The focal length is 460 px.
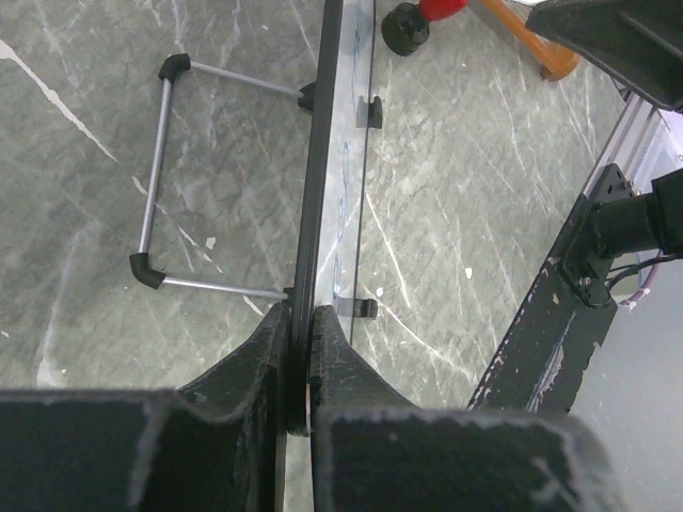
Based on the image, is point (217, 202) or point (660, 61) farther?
point (217, 202)

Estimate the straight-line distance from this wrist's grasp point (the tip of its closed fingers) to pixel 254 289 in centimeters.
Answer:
16.7

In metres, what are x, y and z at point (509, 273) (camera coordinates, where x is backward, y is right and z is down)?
(-0.462, 0.166, 0.017)

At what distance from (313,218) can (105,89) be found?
0.22 m

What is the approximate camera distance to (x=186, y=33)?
1.021ft

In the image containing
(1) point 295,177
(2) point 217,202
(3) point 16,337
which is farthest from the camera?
(1) point 295,177

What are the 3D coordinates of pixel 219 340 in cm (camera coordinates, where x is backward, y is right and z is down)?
(-29.3, -7.9, 5.5)

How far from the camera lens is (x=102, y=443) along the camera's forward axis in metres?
0.03

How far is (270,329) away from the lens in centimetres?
11.8

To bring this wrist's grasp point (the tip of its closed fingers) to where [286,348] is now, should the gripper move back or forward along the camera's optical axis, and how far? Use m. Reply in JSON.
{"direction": "back", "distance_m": 0.044}

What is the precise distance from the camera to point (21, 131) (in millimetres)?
249

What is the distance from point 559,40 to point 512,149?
0.956 feet

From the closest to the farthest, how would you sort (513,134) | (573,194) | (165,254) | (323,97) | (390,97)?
(323,97) → (165,254) → (390,97) → (513,134) → (573,194)

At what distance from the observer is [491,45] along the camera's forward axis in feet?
1.64

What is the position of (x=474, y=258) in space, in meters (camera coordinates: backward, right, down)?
(-0.437, 0.124, 0.003)

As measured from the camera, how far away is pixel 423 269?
39.9 cm

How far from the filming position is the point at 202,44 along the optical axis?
0.32 m

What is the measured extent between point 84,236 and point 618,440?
564 millimetres

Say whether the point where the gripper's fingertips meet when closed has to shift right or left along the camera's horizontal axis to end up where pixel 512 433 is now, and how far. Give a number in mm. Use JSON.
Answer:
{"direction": "right", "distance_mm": 25}

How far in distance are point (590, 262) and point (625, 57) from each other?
1.185ft

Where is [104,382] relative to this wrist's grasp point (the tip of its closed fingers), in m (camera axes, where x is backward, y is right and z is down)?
(-0.105, -0.123, 0.053)

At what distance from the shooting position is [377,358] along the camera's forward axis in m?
0.36

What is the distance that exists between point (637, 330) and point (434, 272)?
33.3 centimetres

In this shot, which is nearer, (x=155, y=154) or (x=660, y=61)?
(x=660, y=61)

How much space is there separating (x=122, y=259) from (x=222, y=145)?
10.3 centimetres

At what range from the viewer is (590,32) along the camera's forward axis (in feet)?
0.68

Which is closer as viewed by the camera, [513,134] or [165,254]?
[165,254]
